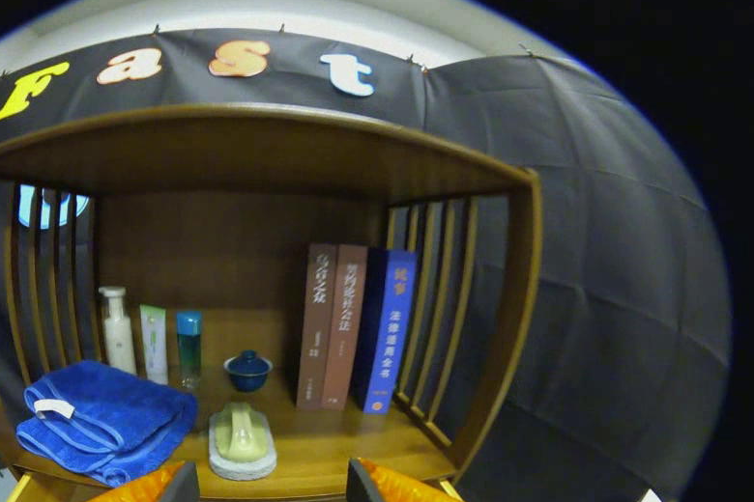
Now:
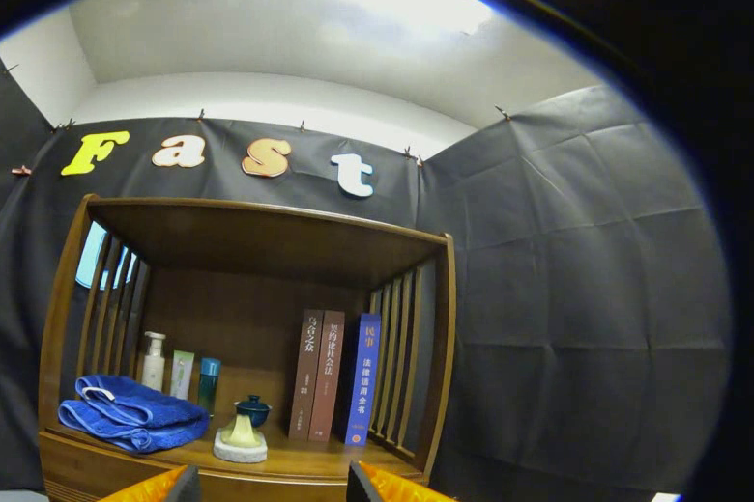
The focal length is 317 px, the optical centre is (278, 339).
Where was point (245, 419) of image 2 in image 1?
[242, 412]
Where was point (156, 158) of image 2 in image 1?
[101, 77]
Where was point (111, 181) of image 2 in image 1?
[50, 112]
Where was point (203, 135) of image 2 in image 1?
[159, 47]
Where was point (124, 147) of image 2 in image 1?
[63, 76]
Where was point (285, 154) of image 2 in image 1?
[263, 54]
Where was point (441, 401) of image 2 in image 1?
[498, 395]
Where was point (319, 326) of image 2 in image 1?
[332, 268]
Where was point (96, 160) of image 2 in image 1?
[31, 96]
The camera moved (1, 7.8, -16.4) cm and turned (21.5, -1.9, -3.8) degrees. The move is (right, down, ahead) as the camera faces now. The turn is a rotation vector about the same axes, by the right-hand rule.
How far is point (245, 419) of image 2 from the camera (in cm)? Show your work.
Same point in image 1: (242, 412)
Lens distortion: too large to triangulate
Depth ≈ 43.5 cm
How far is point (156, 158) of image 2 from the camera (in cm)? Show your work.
Same point in image 1: (101, 77)
Lens distortion: too large to triangulate
Depth ≈ 112.8 cm
